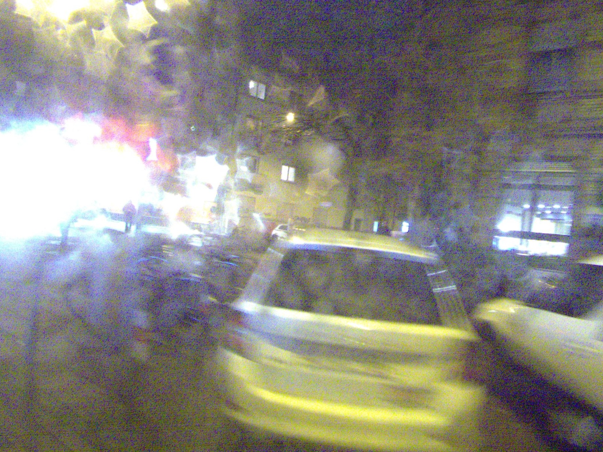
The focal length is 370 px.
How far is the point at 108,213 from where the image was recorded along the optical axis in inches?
1006

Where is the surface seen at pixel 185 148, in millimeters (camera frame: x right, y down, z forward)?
(-938, -605, 3085)

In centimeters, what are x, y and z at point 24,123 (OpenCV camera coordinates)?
(-1883, -669, 2641)

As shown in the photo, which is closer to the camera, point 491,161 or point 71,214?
point 491,161

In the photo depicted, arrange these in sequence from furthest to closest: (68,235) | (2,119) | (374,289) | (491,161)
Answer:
(2,119) > (68,235) > (491,161) > (374,289)

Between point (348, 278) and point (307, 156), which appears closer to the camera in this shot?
point (348, 278)

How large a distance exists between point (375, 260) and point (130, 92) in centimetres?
210

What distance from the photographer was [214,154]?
31001 mm

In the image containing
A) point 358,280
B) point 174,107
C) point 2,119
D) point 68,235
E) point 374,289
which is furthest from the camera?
point 2,119

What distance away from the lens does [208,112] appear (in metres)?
3.15

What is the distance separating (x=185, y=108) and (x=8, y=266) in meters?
6.35

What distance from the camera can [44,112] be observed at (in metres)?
25.1

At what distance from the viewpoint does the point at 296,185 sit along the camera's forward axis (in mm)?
35136

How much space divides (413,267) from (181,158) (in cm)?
199

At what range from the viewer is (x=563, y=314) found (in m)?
2.83

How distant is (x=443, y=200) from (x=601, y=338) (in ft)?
17.2

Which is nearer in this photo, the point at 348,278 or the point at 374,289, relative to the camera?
the point at 348,278

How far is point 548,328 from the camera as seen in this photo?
291 cm

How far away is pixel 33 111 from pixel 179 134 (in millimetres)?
28021

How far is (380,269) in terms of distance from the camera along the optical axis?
2.42 m

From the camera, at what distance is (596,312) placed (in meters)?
2.44

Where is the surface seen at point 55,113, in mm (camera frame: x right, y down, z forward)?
(-16168, -7074, 25413)

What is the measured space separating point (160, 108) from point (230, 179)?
29506 mm
